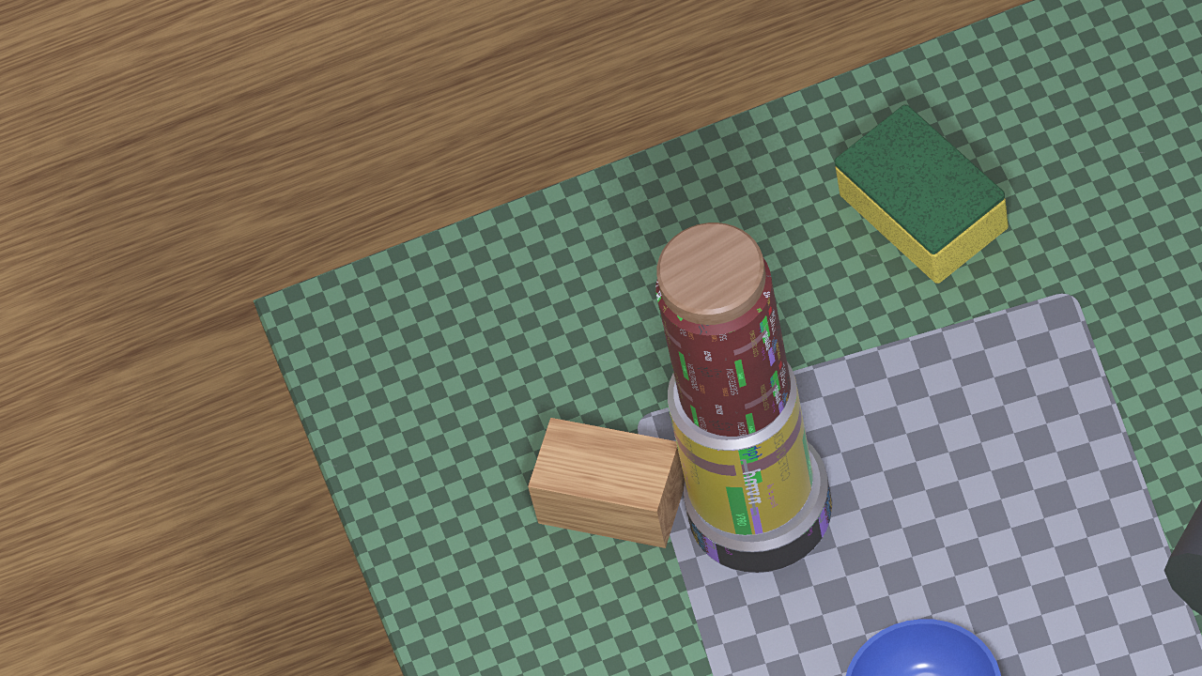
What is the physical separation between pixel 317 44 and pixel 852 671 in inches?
47.15

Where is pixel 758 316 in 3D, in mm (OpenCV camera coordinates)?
(86, -12, 2888)

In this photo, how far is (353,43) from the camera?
4089mm

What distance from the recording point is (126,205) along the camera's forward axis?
4.04 meters

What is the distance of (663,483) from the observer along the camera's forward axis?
309.1 centimetres

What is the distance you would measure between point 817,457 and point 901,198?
18.0 centimetres

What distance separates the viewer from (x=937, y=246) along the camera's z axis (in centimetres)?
315.7

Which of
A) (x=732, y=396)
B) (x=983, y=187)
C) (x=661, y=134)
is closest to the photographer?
(x=732, y=396)

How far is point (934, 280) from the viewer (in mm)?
3187

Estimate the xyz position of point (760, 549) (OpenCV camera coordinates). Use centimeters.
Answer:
(9.3, 12.3, 307.6)

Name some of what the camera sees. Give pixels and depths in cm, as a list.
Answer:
- jar (722,330): 288.2 cm
- block (607,483): 309.6 cm

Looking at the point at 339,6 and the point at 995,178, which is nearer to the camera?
the point at 995,178

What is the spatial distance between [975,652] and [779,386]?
0.674 feet

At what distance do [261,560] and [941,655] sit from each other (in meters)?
0.93

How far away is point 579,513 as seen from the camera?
10.210ft

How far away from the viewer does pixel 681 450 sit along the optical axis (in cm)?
302.6

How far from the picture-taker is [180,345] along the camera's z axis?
3.97 metres

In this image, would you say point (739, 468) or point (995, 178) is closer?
point (739, 468)
